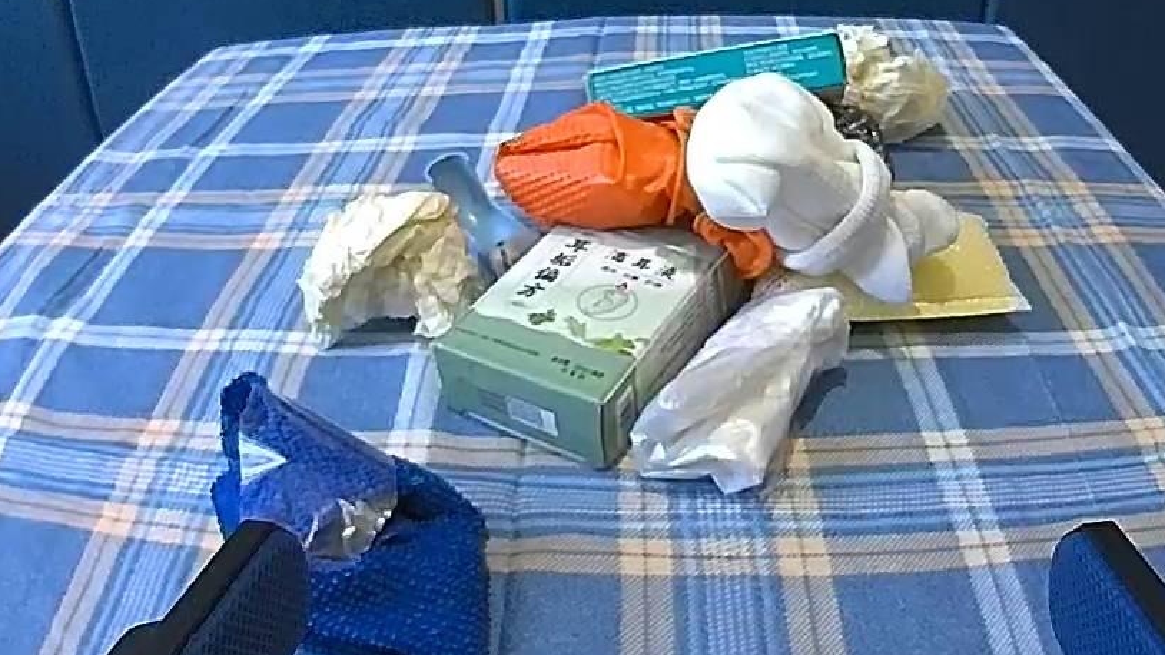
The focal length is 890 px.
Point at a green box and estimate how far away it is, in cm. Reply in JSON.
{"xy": [600, 318], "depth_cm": 25.1}
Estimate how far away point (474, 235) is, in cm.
30.6
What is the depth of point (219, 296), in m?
0.302
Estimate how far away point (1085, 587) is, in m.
0.098
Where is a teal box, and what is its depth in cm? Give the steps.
Position in the image: (654, 85)
Opposite edges: (588, 93), (842, 61)
Apparent size = sqrt((842 - 588)^2 + (93 - 61)^2) = 256 px
Actual size: about 8.9 cm
Depth = focal length * actual size / apparent size = 890 * 8.9 / 256 = 30.9 cm
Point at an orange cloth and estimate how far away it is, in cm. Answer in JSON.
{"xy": [600, 169], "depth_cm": 27.5}
